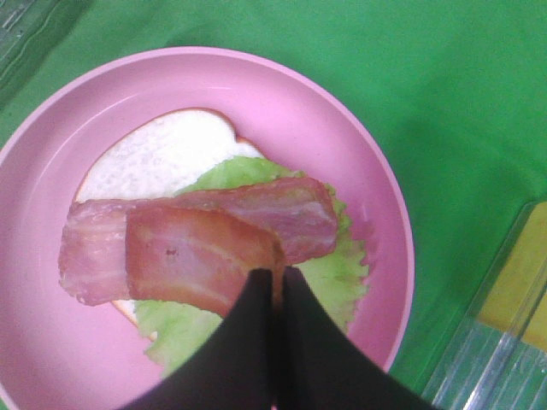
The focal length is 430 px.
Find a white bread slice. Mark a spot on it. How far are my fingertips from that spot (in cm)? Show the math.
Where the fingertips would meet: at (274, 300), depth ≈ 12.0 cm
White bread slice: at (160, 158), depth ≈ 20.7 cm
Ahead = object depth - fingertip depth = 20.7 - 12.0 = 8.7 cm
Right of the fingertips ≈ -5.5 cm
Down from the fingertips ≈ -4.6 cm
Total distance = √(ahead² + right² + down²) = √(8.7² + (-5.5)² + (-4.6)²) = 11.3 cm
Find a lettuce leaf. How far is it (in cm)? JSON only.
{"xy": [181, 326], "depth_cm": 20.1}
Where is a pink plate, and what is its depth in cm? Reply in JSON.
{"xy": [71, 354], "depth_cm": 21.0}
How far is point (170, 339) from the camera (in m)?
0.200
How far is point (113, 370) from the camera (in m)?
0.213
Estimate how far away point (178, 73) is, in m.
0.213
